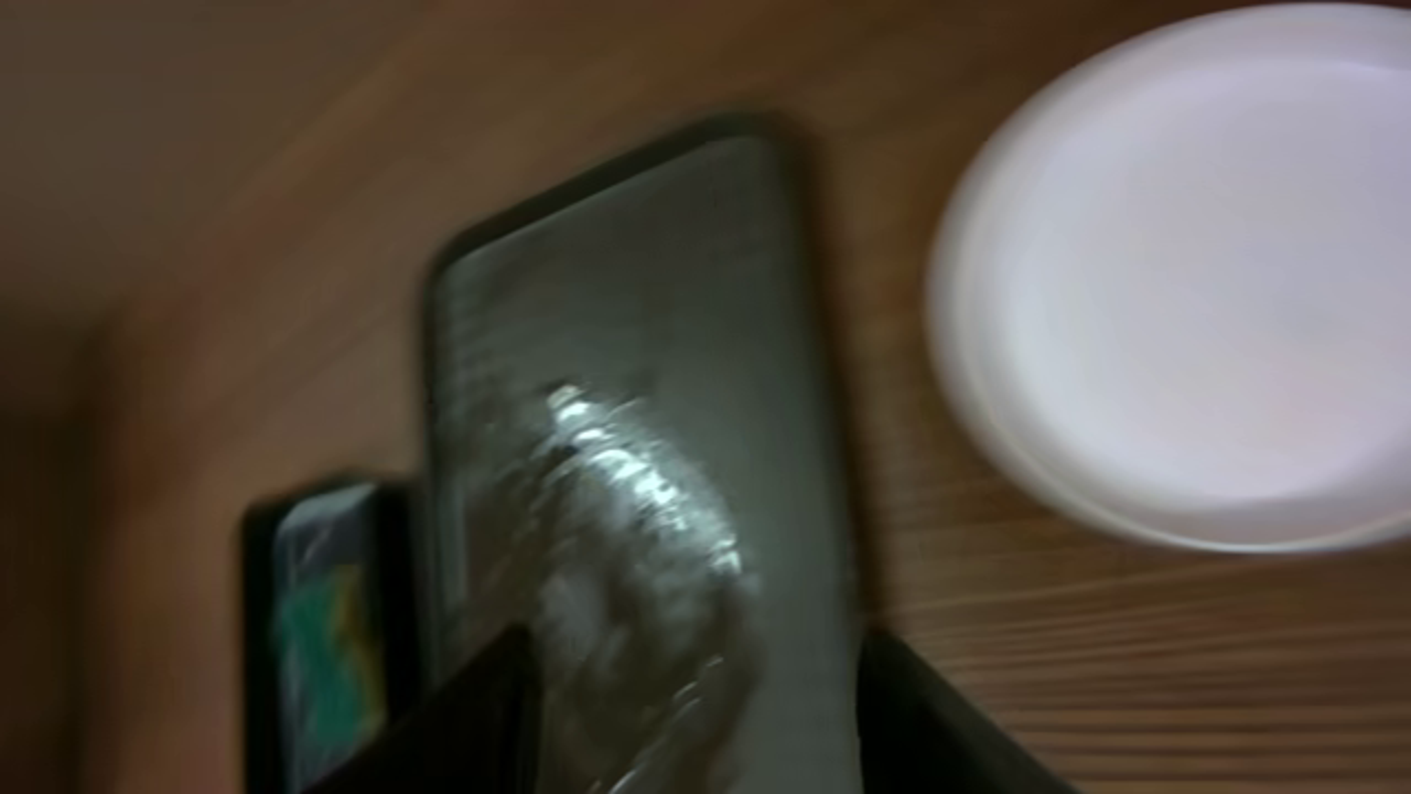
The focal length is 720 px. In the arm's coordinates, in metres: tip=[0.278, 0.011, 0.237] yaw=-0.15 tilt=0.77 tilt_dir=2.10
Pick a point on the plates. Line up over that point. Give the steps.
Plates: at (1193, 263)
Where the gripper would land: (1003, 549)
Gap right in the image ≈ 0.075 m
Gap up in the image ≈ 0.112 m
Image right, in the arm's axes = (cos(yaw), sin(yaw)) = (cos(-0.15), sin(-0.15)) = (0.989, -0.149)
Image up, in the arm's axes = (-sin(yaw), cos(yaw)) = (0.149, 0.989)
Move = gap right × image right + gap up × image up = 0.075 × (0.989, -0.149) + 0.112 × (0.149, 0.989) = (0.091, 0.100) m
Goal = tip + move = (0.278, 0.011) + (0.091, 0.100) = (0.369, 0.111) m
Distance to move = √(0.091² + 0.100²) = 0.135 m
Lined up to begin with (within 0.02 m)? 0.135 ≥ 0.02, so no
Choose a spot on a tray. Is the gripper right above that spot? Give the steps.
Tray: at (640, 287)
Where the gripper would land: (1003, 549)
Gap right in the image ≈ -0.193 m
Gap up in the image ≈ 0.143 m
Image right, in the arm's axes = (cos(yaw), sin(yaw)) = (cos(-0.15), sin(-0.15)) = (0.989, -0.149)
Image up, in the arm's axes = (-sin(yaw), cos(yaw)) = (0.149, 0.989)
Move = gap right × image right + gap up × image up = -0.193 × (0.989, -0.149) + 0.143 × (0.149, 0.989) = (-0.170, 0.170) m
Goal = tip + move = (0.278, 0.011) + (-0.170, 0.170) = (0.108, 0.181) m
Distance to move = √((-0.170)² + 0.170²) = 0.240 m
Lined up (within 0.02 m)? 0.240 ≥ 0.02, so no
